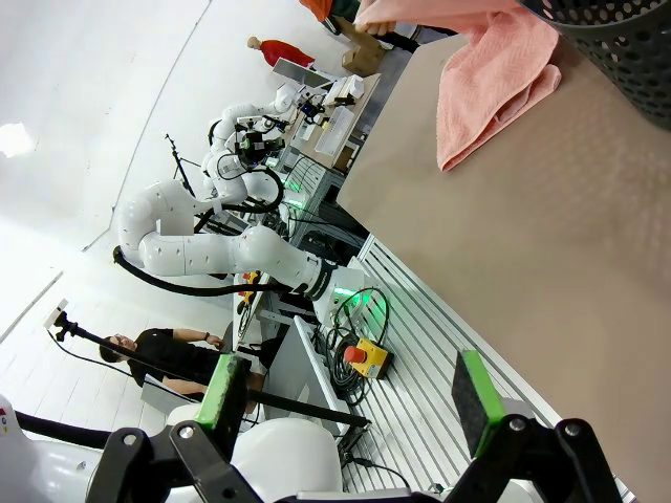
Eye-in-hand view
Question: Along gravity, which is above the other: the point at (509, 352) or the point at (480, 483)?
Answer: the point at (480, 483)

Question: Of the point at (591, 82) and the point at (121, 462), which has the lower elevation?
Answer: the point at (591, 82)

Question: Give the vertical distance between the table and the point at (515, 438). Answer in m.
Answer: about 0.295 m

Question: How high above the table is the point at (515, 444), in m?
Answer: about 0.296 m

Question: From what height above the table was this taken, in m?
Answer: about 0.388 m

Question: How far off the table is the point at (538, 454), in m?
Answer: about 0.287 m

